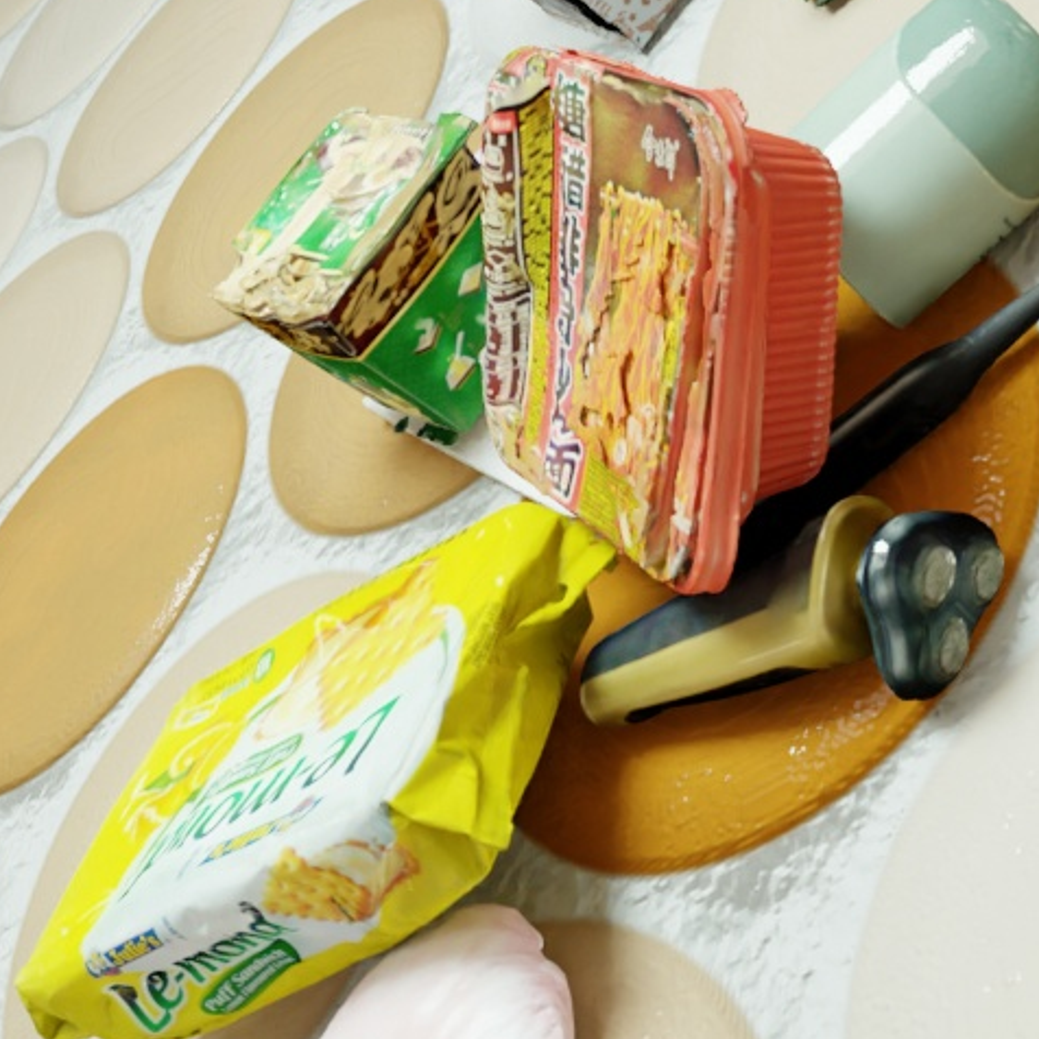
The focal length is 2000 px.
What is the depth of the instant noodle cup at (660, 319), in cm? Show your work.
Opposite edges: (663, 77), (666, 586)
True size ≈ 17.6 cm
Size in pixels = √((666 - 663)² + (586 - 77)²) = 509 px
Depth = focal length · true size / size in pixels = 2000 · 17.6 / 509 = 69.2 cm
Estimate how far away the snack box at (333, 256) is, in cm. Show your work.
Opposite edges: (446, 115), (446, 442)
True size ≈ 14.5 cm
Size in pixels = 442 - 115 = 327 px
Depth = focal length · true size / size in pixels = 2000 · 14.5 / 327 = 88.7 cm
